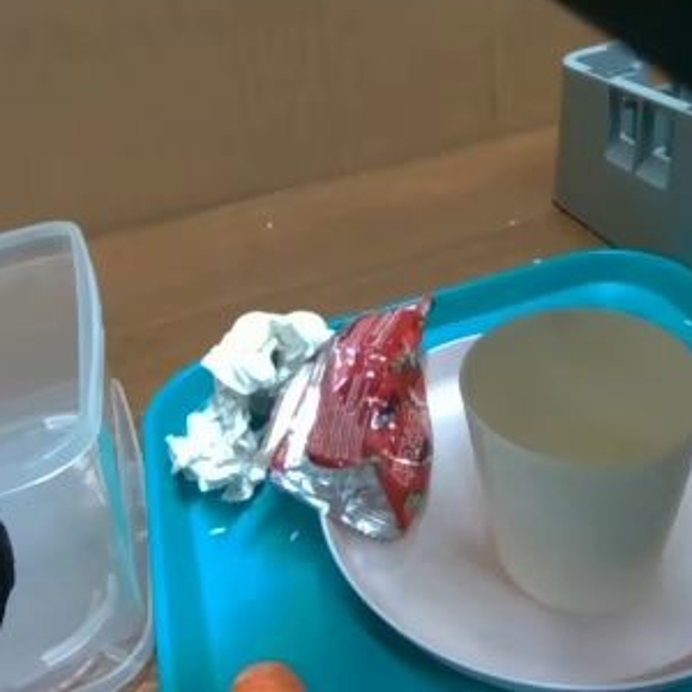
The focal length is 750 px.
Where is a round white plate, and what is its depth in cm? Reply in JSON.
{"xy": [430, 580], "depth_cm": 27.4}
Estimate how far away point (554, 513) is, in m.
0.219
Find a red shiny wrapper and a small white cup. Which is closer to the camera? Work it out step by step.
Red shiny wrapper: pixel (349, 434), depth ≈ 29.7 cm
Small white cup: pixel (584, 384), depth ≈ 23.1 cm
Compare the depths: 23.1 < 29.7
Closer: small white cup
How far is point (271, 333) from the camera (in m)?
0.344
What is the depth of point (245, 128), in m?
0.600
